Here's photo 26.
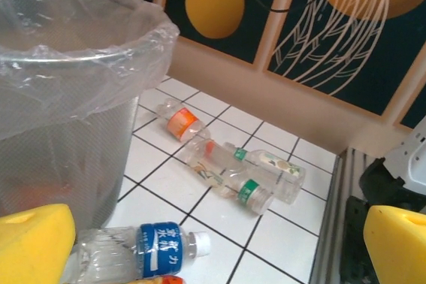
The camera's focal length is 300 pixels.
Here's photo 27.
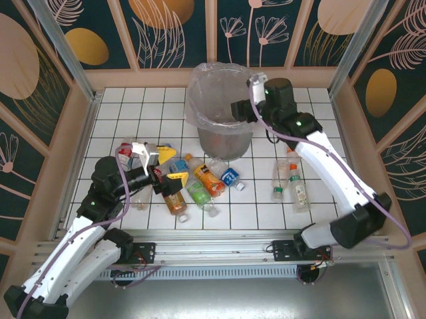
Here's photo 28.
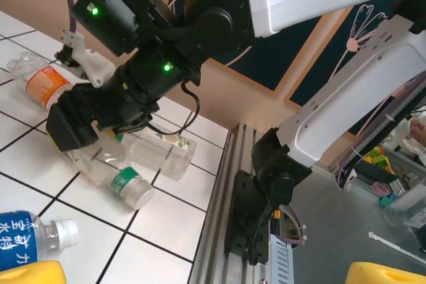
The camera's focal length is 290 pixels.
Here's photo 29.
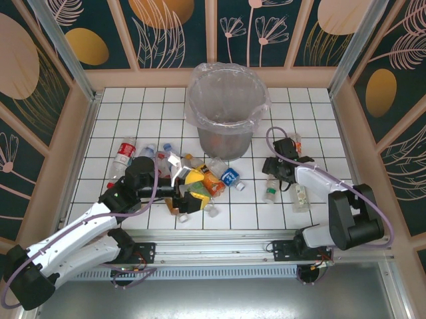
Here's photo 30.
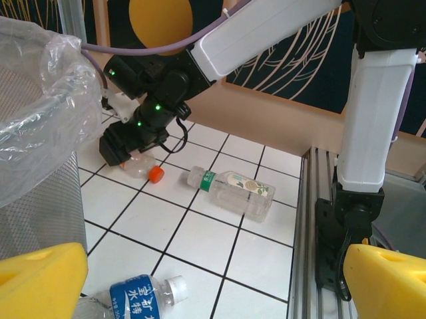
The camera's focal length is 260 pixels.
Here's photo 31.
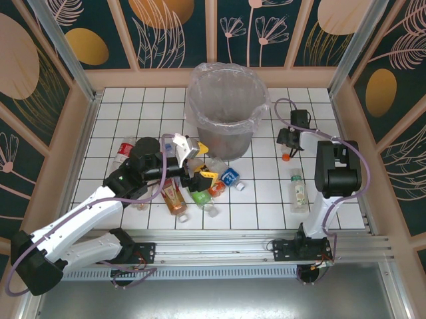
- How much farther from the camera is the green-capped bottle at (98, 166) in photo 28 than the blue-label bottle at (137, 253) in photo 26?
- 9.6 centimetres.
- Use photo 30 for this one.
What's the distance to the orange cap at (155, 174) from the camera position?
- About 51.5 centimetres.
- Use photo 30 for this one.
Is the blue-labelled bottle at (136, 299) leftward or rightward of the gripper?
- Left.
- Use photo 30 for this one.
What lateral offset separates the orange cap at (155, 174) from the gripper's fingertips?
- 11.2 centimetres left.
